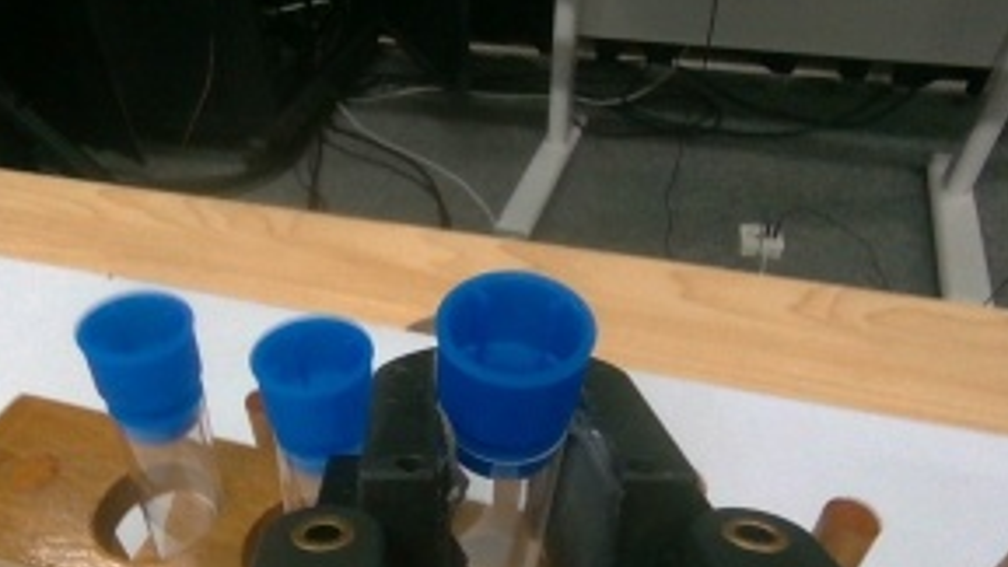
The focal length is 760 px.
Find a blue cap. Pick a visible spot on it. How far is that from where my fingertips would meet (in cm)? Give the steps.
Where the fingertips would meet: pixel (478, 421), depth ≈ 11.2 cm
Blue cap: pixel (516, 323), depth ≈ 7.4 cm
Forward = object depth − fingertip depth = 7.4 − 11.2 = -3.8 cm
Right of the fingertips ≈ 0.1 cm
Down from the fingertips ≈ -1.2 cm
Total distance = √(forward² + right² + down²) = √((-3.8)² + 0.1² + (-1.2)²) = 4.0 cm
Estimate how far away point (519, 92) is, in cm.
185.6
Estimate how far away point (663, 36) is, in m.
1.431
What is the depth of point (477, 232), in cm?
145.0
